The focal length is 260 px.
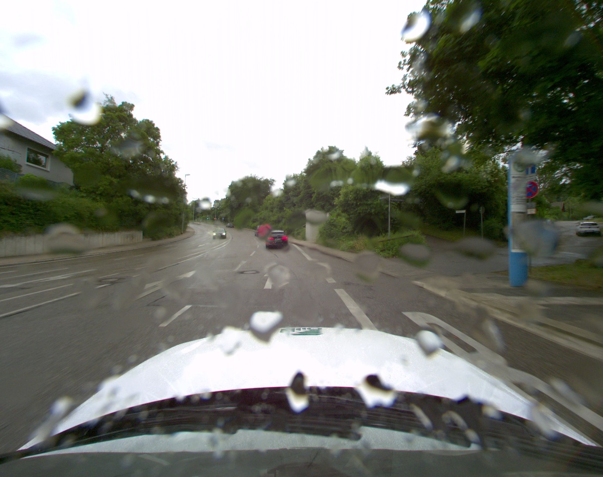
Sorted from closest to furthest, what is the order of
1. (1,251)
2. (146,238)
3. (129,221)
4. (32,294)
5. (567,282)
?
(32,294)
(567,282)
(1,251)
(129,221)
(146,238)

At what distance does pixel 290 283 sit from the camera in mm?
7638

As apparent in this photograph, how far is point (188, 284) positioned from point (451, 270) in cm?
922

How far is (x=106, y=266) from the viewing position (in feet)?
37.4

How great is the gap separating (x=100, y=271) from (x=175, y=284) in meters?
5.03

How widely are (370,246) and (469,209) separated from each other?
16.8 meters

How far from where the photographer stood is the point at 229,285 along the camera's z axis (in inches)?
287

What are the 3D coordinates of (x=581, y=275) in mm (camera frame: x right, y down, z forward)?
(8143, 1063, 7607)

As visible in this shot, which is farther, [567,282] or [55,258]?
[55,258]

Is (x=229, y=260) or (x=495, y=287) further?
(x=229, y=260)

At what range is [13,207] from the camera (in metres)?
14.6

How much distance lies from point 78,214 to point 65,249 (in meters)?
2.90

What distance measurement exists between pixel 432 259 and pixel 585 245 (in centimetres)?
1847

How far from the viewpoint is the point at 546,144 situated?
299 inches

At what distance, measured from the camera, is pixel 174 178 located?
91.6 ft

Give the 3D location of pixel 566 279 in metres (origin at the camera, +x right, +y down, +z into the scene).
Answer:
(7.62, 1.16, 7.53)

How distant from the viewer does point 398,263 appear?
11494 millimetres

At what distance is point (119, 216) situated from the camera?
23.8 meters

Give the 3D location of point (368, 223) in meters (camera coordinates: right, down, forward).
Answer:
(4.90, -1.09, 18.83)

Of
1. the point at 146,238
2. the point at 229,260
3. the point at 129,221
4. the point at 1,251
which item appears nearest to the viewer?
the point at 229,260

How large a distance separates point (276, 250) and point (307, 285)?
1201 centimetres

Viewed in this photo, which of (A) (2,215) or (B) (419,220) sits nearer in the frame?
(A) (2,215)

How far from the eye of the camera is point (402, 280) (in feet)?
26.6
